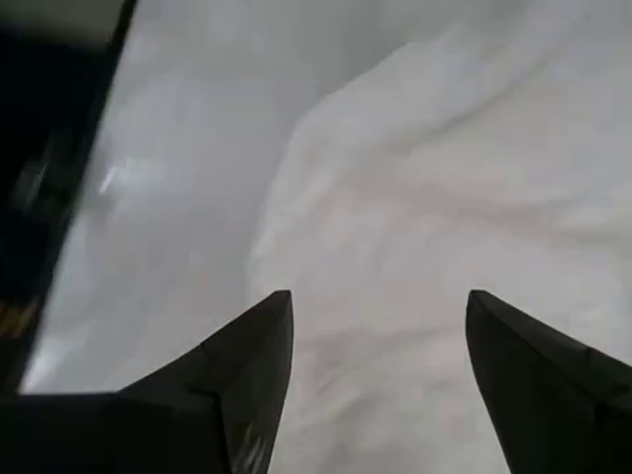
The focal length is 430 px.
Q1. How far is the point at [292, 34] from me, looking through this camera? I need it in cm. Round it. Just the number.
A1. 43

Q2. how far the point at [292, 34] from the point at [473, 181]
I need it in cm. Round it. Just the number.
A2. 23

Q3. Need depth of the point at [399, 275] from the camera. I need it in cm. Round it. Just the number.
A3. 37

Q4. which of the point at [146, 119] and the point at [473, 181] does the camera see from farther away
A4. point at [146, 119]

